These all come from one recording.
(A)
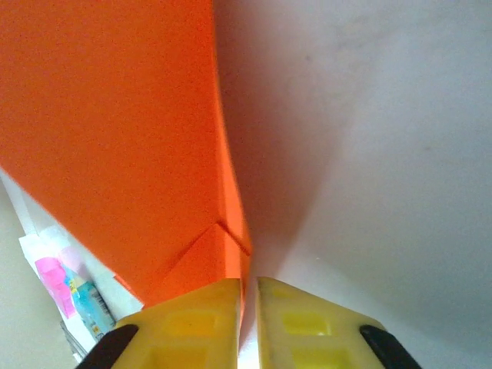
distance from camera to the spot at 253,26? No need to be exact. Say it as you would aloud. Eight centimetres
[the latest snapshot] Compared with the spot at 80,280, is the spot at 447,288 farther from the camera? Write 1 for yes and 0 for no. 0
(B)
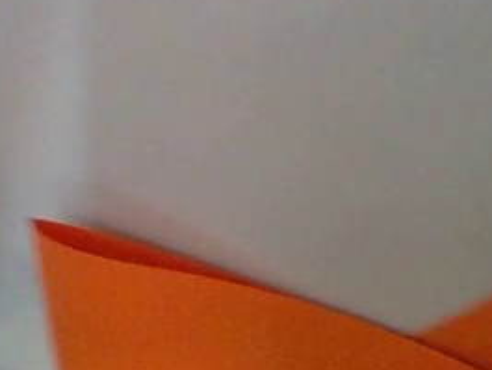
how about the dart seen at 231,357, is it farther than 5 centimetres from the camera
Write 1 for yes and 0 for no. 1
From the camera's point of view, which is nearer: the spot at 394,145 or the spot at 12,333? The spot at 394,145
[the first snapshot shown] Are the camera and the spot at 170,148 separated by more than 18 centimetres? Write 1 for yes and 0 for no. 0
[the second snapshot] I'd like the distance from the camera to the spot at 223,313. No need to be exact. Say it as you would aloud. Ten centimetres
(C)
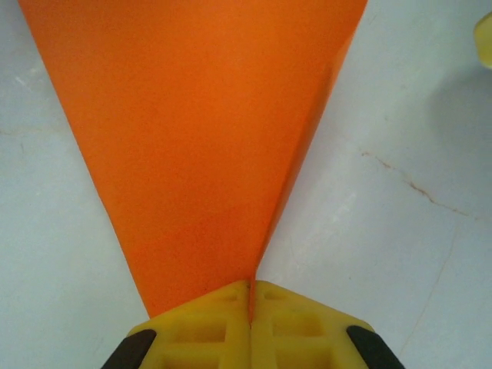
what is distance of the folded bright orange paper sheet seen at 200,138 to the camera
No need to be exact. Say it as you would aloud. Nine centimetres
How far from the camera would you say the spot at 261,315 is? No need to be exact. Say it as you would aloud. Seven centimetres
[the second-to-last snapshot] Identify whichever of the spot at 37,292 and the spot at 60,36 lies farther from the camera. The spot at 37,292
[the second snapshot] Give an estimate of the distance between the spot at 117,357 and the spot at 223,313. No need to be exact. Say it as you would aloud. Three centimetres
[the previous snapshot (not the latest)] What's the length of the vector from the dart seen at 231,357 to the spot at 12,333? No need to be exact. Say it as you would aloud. Six centimetres
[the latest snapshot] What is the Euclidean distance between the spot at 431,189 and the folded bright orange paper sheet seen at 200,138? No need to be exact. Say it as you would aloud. Nine centimetres
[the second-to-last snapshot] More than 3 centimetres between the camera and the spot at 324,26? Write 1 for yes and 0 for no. 1
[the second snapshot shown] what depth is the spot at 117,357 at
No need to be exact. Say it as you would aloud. Twelve centimetres
